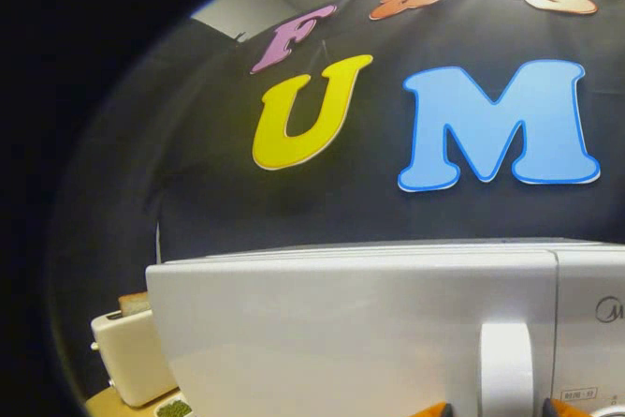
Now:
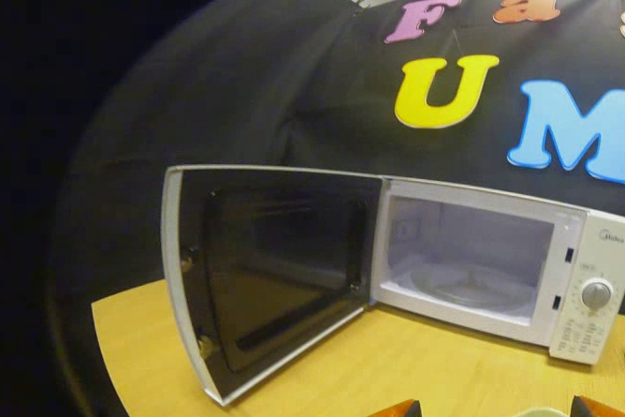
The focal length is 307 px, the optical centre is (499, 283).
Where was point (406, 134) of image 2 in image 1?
[270, 180]
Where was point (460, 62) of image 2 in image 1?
[326, 72]
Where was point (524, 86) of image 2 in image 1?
[408, 82]
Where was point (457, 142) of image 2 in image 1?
[331, 178]
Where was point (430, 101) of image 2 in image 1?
[291, 130]
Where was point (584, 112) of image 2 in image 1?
[494, 97]
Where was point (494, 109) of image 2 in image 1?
[372, 120]
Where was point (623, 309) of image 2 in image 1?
hidden
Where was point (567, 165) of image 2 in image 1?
[485, 175]
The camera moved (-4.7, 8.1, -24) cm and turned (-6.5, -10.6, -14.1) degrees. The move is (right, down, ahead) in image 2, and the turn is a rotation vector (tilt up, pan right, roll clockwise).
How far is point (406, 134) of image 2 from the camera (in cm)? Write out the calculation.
Match in image 1: (270, 180)
Lens distortion: too large to triangulate
Estimated depth ~ 75.1 cm
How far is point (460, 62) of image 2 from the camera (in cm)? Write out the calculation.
Match in image 1: (326, 72)
Lens distortion: too large to triangulate
Estimated depth ~ 66.7 cm
